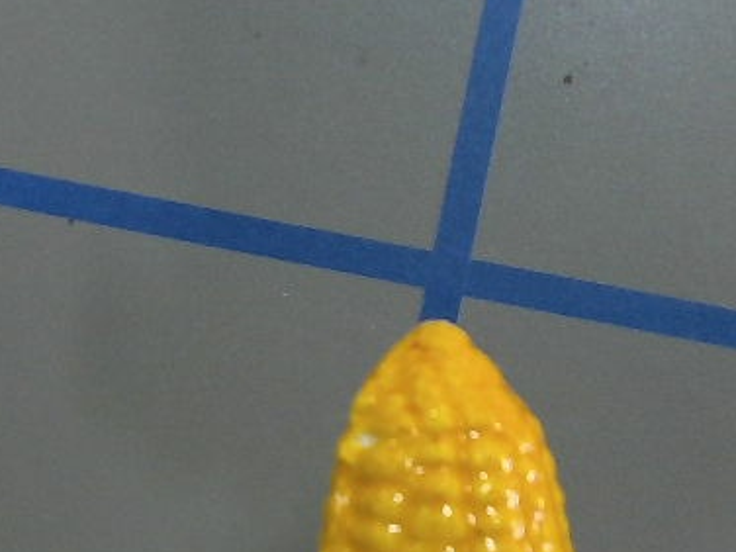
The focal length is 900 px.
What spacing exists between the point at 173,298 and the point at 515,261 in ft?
0.304

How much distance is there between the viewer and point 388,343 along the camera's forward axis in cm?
24.1

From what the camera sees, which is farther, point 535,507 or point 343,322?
point 343,322

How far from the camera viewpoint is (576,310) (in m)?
0.240

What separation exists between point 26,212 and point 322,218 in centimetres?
8.1

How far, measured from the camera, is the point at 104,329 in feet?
0.799

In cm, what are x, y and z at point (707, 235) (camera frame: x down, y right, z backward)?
(-1.1, 9.0, -24.1)

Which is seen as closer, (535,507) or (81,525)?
(535,507)

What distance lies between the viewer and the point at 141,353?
0.243 m

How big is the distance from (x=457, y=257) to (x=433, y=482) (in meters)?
0.116

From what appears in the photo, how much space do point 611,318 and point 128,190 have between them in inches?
5.29

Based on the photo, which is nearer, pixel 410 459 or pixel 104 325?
pixel 410 459

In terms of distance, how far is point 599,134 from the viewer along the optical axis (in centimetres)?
24.4

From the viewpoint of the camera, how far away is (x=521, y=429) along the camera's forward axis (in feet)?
0.463

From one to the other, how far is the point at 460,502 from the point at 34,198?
16.5 cm

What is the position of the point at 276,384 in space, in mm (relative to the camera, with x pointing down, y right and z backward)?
(29, -24, -241)

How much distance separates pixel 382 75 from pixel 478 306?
6.7 centimetres

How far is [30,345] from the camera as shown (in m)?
0.244

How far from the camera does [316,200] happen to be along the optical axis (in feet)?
0.803

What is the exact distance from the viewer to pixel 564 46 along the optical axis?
0.808 feet

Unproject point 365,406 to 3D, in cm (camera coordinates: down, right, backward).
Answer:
(2.1, 0.0, -14.5)
